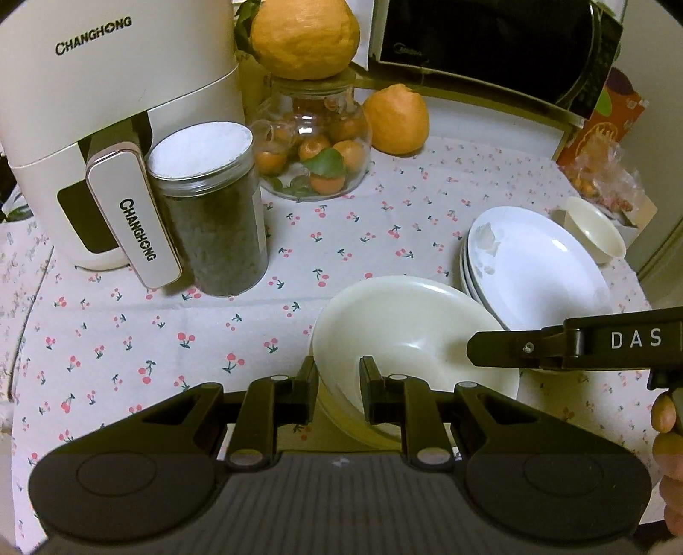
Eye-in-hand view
<question>I want to know how far the cherry-print tablecloth at (170, 341) is from the camera. (Unit: inches)</question>
<answer>approximately 8.5 inches</answer>
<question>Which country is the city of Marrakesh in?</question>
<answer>Morocco</answer>
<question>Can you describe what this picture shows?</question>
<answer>A black gripper reaches toward a cream bowl on a table with a cherry-print cloth, with plates, jars, orange fruits, a white Changhong appliance and a black microwave around it.</answer>
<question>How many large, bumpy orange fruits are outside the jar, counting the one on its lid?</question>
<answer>There are two large orange fruits outside the jar.</answer>
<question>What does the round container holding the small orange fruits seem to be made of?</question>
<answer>Clear glass</answer>
